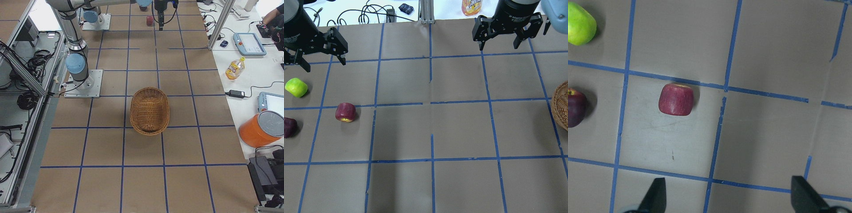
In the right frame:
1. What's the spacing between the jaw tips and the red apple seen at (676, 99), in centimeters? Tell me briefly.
That's about 29.4 centimetres.
